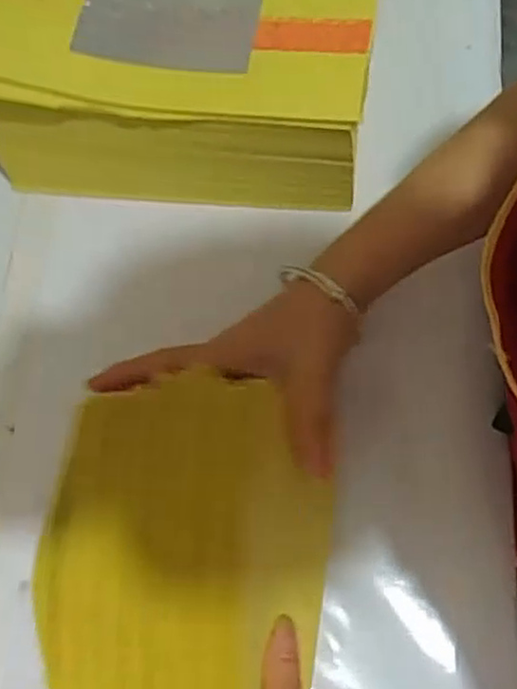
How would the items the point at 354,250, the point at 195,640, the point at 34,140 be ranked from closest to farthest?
the point at 195,640 → the point at 354,250 → the point at 34,140

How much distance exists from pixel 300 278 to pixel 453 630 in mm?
242

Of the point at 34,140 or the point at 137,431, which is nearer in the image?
the point at 137,431

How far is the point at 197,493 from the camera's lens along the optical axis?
34.1 centimetres

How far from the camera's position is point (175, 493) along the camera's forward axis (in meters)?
0.338

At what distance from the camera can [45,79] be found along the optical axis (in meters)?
0.403

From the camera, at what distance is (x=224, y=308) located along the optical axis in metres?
0.478

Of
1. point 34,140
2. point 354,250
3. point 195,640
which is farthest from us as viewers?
point 34,140

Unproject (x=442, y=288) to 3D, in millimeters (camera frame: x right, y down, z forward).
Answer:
(118, -36, 455)

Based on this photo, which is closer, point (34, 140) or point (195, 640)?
point (195, 640)

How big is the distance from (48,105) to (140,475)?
0.219 metres

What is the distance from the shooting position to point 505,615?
0.453 metres

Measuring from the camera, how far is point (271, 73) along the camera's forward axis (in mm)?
393

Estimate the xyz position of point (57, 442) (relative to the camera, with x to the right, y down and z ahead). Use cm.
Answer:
(-12.3, 5.9, 45.7)

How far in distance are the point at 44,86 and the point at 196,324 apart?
0.169 m

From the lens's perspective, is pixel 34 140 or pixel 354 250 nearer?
pixel 354 250

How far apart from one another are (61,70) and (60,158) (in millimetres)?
73

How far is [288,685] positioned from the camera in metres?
0.349

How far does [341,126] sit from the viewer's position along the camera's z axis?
15.17 inches

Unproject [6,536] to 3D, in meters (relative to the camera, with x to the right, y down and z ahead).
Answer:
(-0.146, 0.111, 0.438)

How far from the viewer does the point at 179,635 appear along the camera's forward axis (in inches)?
12.78

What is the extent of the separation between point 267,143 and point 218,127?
0.030m

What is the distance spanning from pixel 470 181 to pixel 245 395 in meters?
0.158
